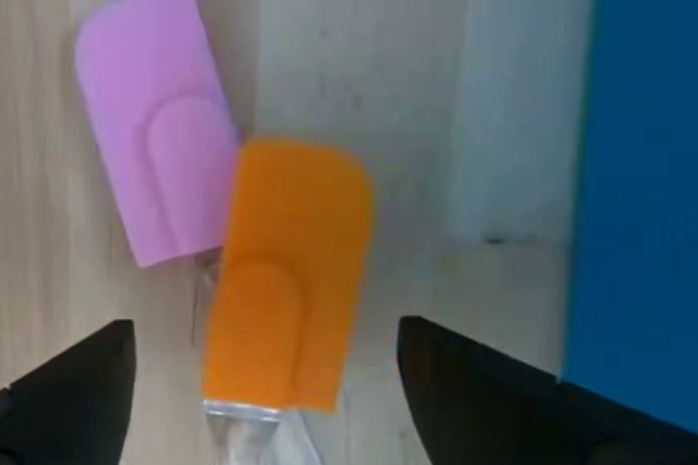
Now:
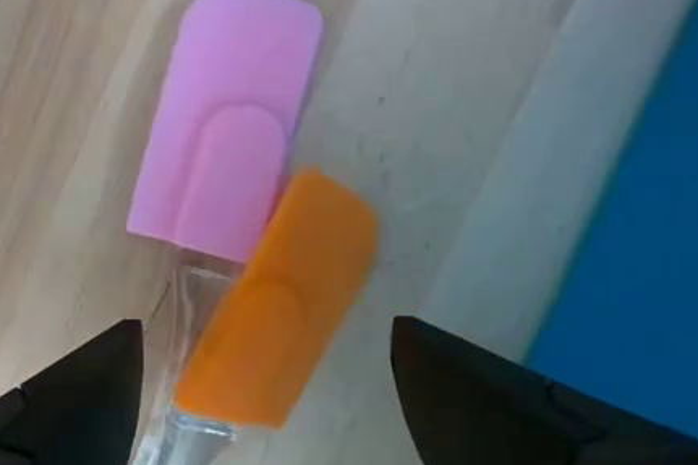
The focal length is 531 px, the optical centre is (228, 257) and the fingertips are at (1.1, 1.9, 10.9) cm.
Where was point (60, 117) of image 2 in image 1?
[38, 177]
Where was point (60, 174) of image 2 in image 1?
[60, 228]
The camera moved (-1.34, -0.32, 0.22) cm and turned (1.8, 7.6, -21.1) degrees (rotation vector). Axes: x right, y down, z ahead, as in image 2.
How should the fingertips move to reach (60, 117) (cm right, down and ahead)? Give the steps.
In image 1: (38, 177)
Lens distortion: small
Without the rotation = (38, 177) rotated by (-1.8, -7.6, 21.1) degrees = (-1, 111)
Parallax in x = -1 − 60 = -61 px
Pixels from centre = -1 − 228 = -229 px
Depth = (focal length × move right − pixels from centre × move ahead) ÷ parallax = (531 × (-1.34) − (-229) × 0.22) ÷ (-61) = (-711.54 − (-50.38)) ÷ (-61) = -661.16 ÷ (-61) = 10.8 cm
Right of the camera = (x − centre x) × depth ÷ focal length = (60 − 228) × 10.8 ÷ 531 = -3.4 cm
Down from the camera = (y − centre y) × depth ÷ focal length = (117 − 257) × 10.8 ÷ 531 = -2.8 cm
Offset = (right, down, depth) − fingertips = (-3.4, -2.8, 10.8) − (1.1, 1.9, 10.9) = (-4.5, -4.7, -0.1) cm
Between the fingers? no
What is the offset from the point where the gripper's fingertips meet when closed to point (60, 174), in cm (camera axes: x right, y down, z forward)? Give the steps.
In image 1: (60, 228)
Lens distortion: small
Without the rotation = (60, 228) rotated by (-1.8, -7.6, 21.1) degrees = (1, 169)
Parallax in x = 1 − 60 = -59 px
Pixels from centre = 1 − 228 = -227 px
Depth = (focal length × move right − pixels from centre × move ahead) ÷ parallax = (531 × (-1.34) − (-227) × 0.22) ÷ (-59) = (-711.54 − (-49.94)) ÷ (-59) = -661.6 ÷ (-59) = 11.2 cm
Right of the camera = (x − centre x) × depth ÷ focal length = (60 − 228) × 11.2 ÷ 531 = -3.5 cm
Down from the camera = (y − centre y) × depth ÷ focal length = (174 − 257) × 11.2 ÷ 531 = -1.8 cm
Offset = (right, down, depth) − fingertips = (-3.5, -1.8, 11.2) − (1.1, 1.9, 10.9) = (-4.6, -3.7, 0.3) cm
Between the fingers? no
